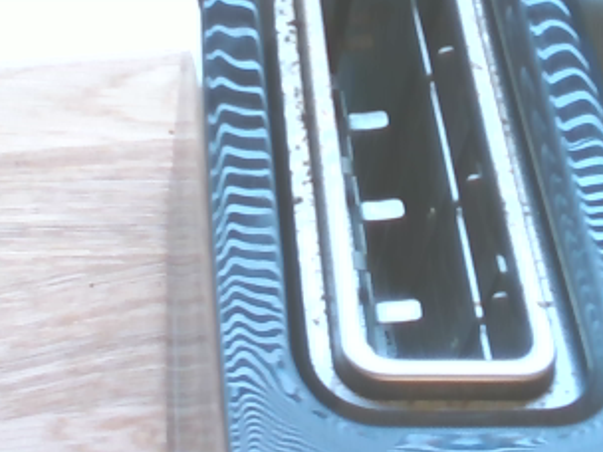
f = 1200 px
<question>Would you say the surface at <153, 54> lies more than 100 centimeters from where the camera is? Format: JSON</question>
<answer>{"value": false}</answer>
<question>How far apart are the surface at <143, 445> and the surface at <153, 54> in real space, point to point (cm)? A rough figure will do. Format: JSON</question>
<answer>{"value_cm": 15}</answer>
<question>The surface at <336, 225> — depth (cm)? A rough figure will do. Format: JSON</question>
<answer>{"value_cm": 23}</answer>
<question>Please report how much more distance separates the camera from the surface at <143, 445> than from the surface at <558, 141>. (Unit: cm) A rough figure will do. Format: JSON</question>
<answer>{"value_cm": 11}</answer>
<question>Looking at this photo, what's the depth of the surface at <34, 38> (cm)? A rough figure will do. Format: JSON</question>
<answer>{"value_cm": 44}</answer>
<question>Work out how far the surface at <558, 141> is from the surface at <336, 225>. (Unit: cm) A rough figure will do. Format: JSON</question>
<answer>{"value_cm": 5}</answer>
